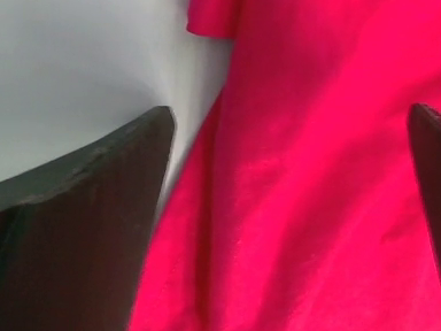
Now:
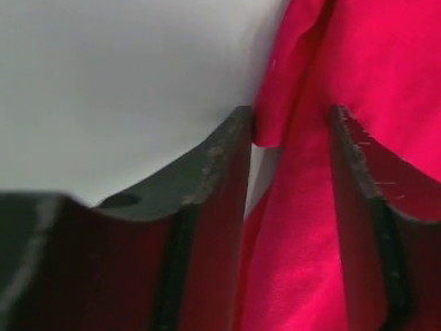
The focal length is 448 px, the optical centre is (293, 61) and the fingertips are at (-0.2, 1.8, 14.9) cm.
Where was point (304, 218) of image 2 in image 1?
[262, 110]
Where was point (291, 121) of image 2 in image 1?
[236, 12]
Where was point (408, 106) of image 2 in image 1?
out of view
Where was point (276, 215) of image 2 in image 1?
[233, 109]
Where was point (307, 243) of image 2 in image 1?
[267, 134]
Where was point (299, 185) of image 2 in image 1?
[254, 77]
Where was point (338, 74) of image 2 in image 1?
out of view
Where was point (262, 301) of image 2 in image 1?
[228, 195]
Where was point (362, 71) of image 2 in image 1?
out of view
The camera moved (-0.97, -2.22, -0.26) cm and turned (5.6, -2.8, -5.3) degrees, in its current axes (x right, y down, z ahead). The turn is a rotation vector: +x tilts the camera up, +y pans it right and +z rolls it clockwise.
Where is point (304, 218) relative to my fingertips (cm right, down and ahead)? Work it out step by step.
Match in image 1: (262, 110)
Lens distortion: small
Corrected for the turn = (262, 110) rotated by (-5.6, 2.8, 5.3) degrees = (277, 153)
Parallax in y = 153 - 218 = -65 px
Pixels from centre = 153 - 61 = 92 px
Depth = (focal length · move down - pixels from centre · move ahead) / parallax = (448 · (-2.22) - 92 · (-0.26)) / (-65) = (-994.56 - (-23.92)) / (-65) = -970.64 / (-65) = 14.9 cm
Right of the camera = (x - centre x) · depth / focal length = (304 - 293) · 14.9 / 448 = 0.4 cm
Down from the camera = (y - centre y) · depth / focal length = (218 - 61) · 14.9 / 448 = 5.2 cm
Offset = (right, down, depth) - fingertips = (0.4, 5.2, 14.9) - (-0.2, 1.8, 14.9) = (0.6, 3.4, 0.0) cm
Is that point where the fingertips would close? no
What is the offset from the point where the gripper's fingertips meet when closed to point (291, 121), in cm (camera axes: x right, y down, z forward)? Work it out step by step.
Match in image 1: (236, 12)
Lens distortion: small
Corrected for the turn = (236, 12) rotated by (-5.6, 2.8, 5.3) degrees = (261, 52)
Parallax in y = 52 - 121 = -69 px
Pixels from centre = 52 - 61 = -9 px
Depth = (focal length · move down - pixels from centre · move ahead) / parallax = (448 · (-2.22) - (-9) · (-0.26)) / (-69) = (-994.56 - 2.34) / (-69) = -996.9 / (-69) = 14.4 cm
Right of the camera = (x - centre x) · depth / focal length = (291 - 293) · 14.4 / 448 = -0.1 cm
Down from the camera = (y - centre y) · depth / focal length = (121 - 61) · 14.4 / 448 = 1.9 cm
Offset = (right, down, depth) - fingertips = (-0.1, 1.9, 14.4) - (-0.2, 1.8, 14.9) = (0.1, 0.1, -0.5) cm
Is that point where the fingertips would close? yes
